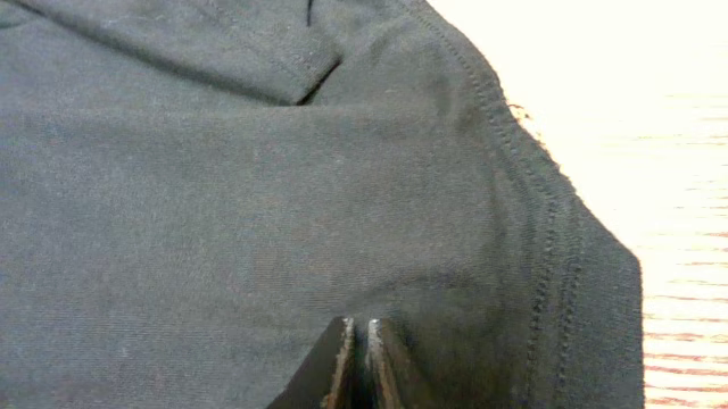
Operator: what depth is the stitched hem at column 552, row 230 at
In centimeters, please. Digits only.
Robot: 10.5
Operator: How much distance separates the camera from point column 192, row 130 (centimeters)? Digits only.
Robot: 13.7
Operator: Point column 567, row 203 vs point column 406, row 92: is the first one nearer the camera?
Robot: Yes.
Operator: Depth of point column 264, row 267 from the viewer (centimeters)? Digits only.
Robot: 11.4
Operator: Is it the case that point column 626, row 63 lies farther from the camera than point column 170, row 330?
Robot: Yes.
Operator: So how far away from us is point column 453, row 274 in this picture (centimeters)? Digits only.
Robot: 10.3
